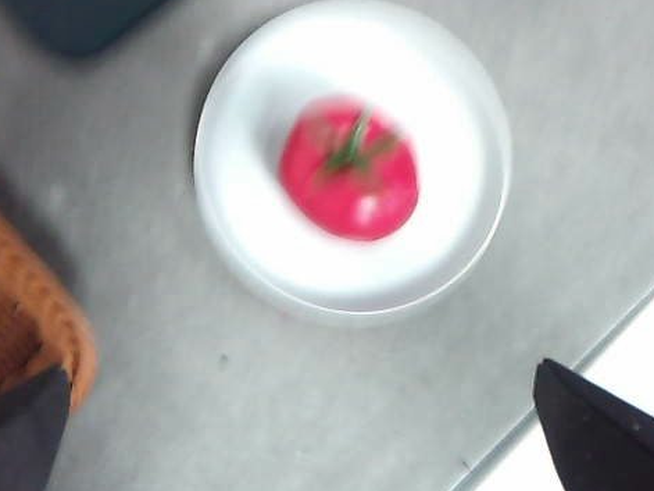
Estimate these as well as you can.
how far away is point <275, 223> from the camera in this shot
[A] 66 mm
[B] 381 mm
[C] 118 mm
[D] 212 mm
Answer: [B]
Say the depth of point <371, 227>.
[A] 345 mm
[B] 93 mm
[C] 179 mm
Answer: [A]
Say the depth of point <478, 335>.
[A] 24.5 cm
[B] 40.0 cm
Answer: [B]
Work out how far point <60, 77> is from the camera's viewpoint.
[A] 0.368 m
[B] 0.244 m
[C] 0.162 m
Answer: [A]
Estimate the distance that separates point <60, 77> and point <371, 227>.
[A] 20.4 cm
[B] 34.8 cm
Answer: [A]
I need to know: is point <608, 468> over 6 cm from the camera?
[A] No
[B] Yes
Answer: [B]
